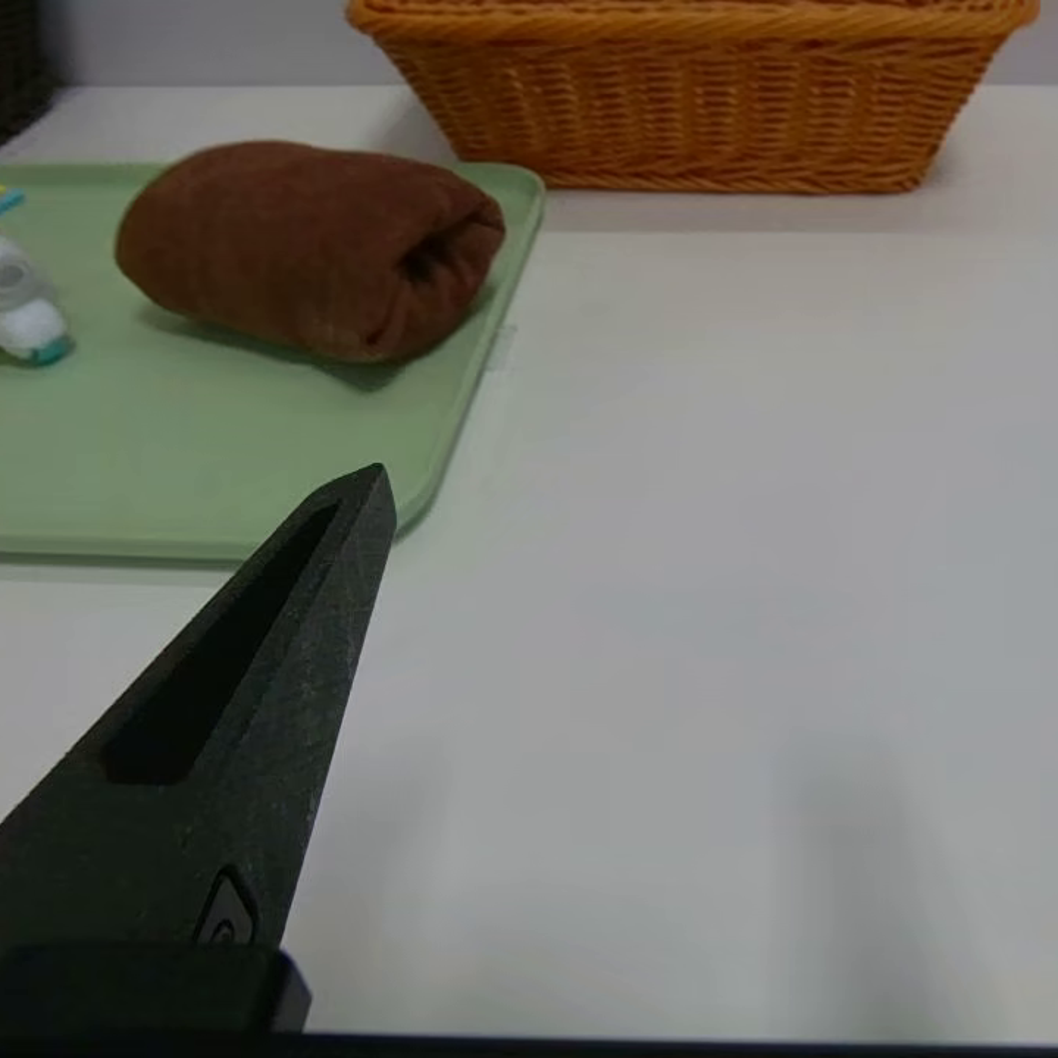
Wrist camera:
- the brown cloth length: 125 millimeters.
- the green tray depth (from camera): 313 millimeters.
- the brown cloth measured width: 69 millimeters.
